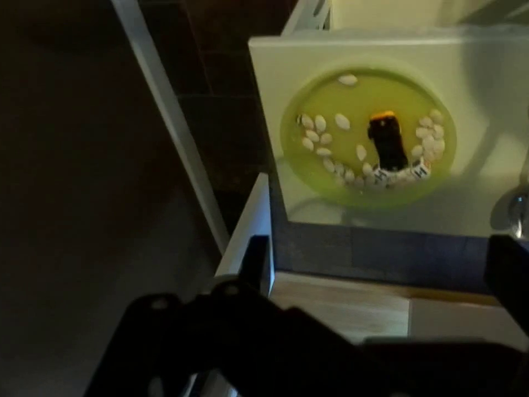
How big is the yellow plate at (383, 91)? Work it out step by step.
Physical span ≈ 18.7 cm
Edges: (281, 137), (455, 137)
Span in the image = 455 - 281 = 174 px
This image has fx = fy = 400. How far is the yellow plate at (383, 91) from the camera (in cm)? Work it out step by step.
Distance = focal length × physical span / span in the image = 400 × 18.7 / 174 = 43.0 cm
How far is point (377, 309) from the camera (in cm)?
194.3
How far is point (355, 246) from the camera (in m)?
1.808
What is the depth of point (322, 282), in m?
2.047
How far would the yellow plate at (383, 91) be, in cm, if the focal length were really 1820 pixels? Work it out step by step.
Distance = focal length × physical span / span in the image = 1820 × 18.7 / 174 = 195.6 cm
